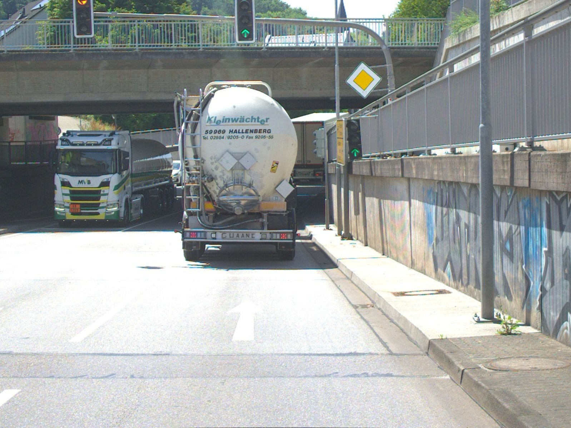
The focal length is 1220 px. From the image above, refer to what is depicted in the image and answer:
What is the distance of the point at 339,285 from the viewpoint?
65.9 ft

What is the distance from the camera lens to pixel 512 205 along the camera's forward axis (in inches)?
524

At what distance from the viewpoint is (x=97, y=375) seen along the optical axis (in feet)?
34.0

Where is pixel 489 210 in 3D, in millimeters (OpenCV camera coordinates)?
(2448, -37, 14719)

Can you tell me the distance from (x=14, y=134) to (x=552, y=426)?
201 feet

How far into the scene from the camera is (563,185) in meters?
10.5

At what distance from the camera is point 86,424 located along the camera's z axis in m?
8.29

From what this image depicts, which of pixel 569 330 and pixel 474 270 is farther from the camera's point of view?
pixel 474 270

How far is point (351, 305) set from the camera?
16657 mm

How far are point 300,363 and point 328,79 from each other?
127 feet

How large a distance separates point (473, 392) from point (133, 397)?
261cm

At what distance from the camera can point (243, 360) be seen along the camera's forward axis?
1134cm

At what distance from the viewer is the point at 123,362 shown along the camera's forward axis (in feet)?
36.8

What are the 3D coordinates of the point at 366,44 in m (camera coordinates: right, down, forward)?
(3.32, -6.90, 50.05)

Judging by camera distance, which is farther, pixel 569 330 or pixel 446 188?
pixel 446 188

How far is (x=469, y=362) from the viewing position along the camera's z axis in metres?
10.1

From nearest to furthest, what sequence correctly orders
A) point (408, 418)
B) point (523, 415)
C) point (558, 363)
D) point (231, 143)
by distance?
point (523, 415)
point (408, 418)
point (558, 363)
point (231, 143)

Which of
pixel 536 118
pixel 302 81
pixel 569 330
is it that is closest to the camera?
pixel 569 330

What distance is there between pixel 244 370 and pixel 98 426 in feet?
8.59

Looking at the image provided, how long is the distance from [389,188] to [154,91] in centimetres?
2279

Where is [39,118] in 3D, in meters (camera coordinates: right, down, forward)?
(-14.23, -5.46, 70.43)

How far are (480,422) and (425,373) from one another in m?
2.19

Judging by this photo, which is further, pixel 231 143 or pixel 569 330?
pixel 231 143
